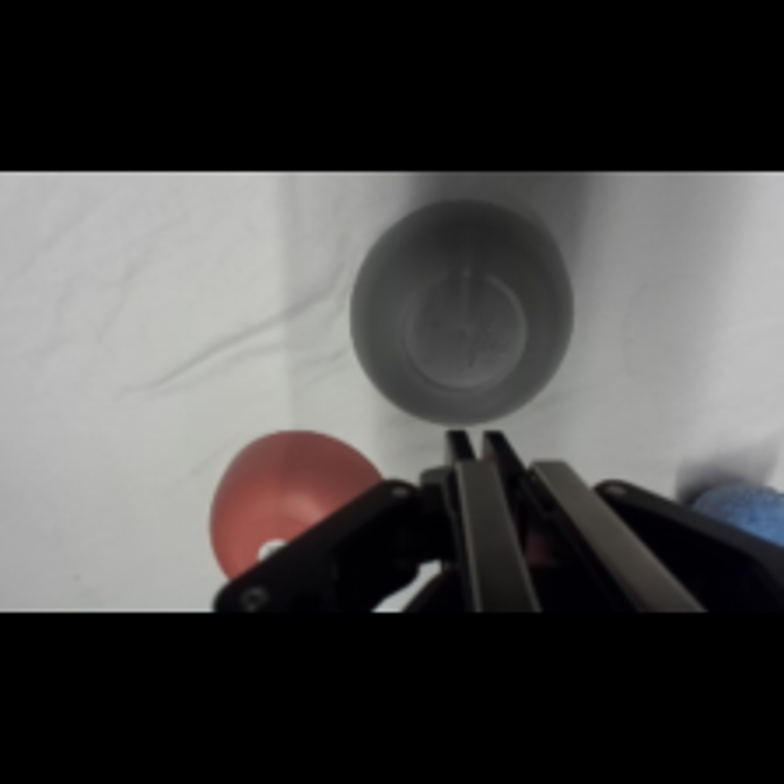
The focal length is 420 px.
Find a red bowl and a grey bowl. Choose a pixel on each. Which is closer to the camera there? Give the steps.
Red bowl: at (281, 484), depth ≈ 35.3 cm
Grey bowl: at (463, 313), depth ≈ 28.3 cm
Depths: 28.3 < 35.3
Answer: grey bowl
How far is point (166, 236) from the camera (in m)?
0.346
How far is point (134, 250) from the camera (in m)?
0.352
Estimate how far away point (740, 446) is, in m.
0.358
